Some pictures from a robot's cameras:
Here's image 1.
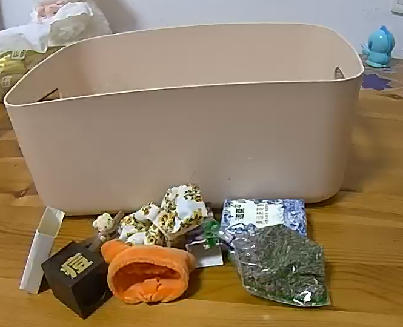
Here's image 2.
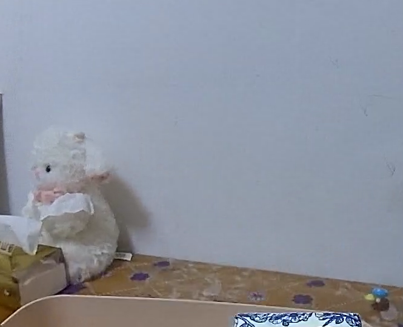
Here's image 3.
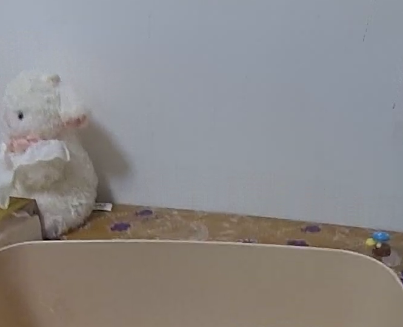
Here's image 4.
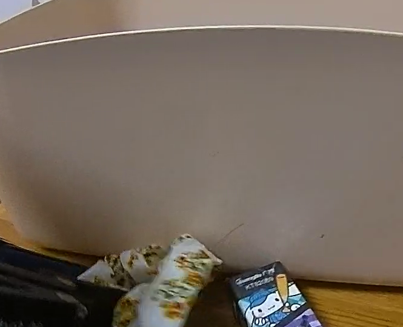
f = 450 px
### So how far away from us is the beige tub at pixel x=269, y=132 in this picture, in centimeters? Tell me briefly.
Looks like 14.4 cm.

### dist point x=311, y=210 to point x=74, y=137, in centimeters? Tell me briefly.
Looks like 9.3 cm.

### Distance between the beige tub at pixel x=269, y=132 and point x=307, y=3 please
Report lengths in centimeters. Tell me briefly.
They're about 19.8 cm apart.

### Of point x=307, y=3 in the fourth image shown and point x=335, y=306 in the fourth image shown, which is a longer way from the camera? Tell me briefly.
Probably point x=307, y=3 in the fourth image shown.

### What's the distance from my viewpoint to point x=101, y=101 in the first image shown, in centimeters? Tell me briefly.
Around 32.0 cm.

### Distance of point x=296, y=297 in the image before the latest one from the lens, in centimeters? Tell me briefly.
Roughly 30.0 cm.

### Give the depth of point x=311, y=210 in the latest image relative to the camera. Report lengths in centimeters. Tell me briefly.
About 15.8 cm from the camera.

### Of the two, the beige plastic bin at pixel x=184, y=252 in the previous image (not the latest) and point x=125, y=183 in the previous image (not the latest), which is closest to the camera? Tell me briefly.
The beige plastic bin at pixel x=184, y=252 in the previous image (not the latest), it seems.

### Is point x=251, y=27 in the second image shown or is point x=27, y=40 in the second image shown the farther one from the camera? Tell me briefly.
Point x=27, y=40 in the second image shown, I'd say.

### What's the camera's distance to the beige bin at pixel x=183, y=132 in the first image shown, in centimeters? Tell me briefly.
Close to 33.1 cm.

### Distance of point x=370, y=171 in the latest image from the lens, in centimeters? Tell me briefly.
Approximately 14.3 cm.

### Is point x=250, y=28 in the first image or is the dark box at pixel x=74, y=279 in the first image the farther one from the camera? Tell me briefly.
It would be point x=250, y=28 in the first image.

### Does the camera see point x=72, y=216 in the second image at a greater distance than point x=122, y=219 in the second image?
No

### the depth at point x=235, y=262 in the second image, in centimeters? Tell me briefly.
69.8 cm or so.

